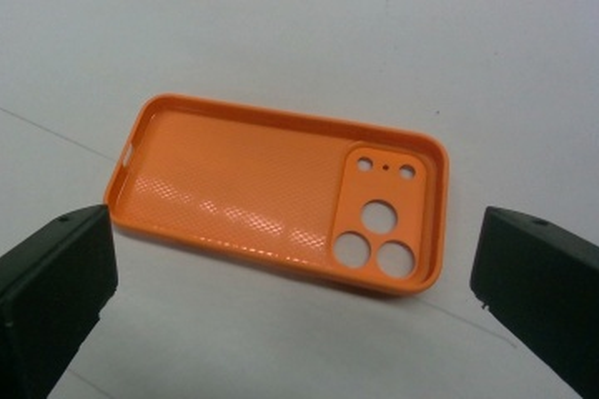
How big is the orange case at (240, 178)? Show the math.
Real size: about 15.7 cm
Edges: (122, 153), (443, 221)
Size in pixels = sqrt((443 - 122)^2 + (221 - 153)^2) = 328 px
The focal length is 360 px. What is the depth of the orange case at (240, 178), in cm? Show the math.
Distance = focal length * real size / size in pixels = 360 * 15.7 / 328 = 17.2 cm
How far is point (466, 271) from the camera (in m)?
0.16
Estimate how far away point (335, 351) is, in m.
0.15
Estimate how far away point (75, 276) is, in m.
0.07
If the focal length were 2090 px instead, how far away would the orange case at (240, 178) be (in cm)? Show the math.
Distance = focal length * real size / size in pixels = 2090 * 15.7 / 328 = 100.0 cm
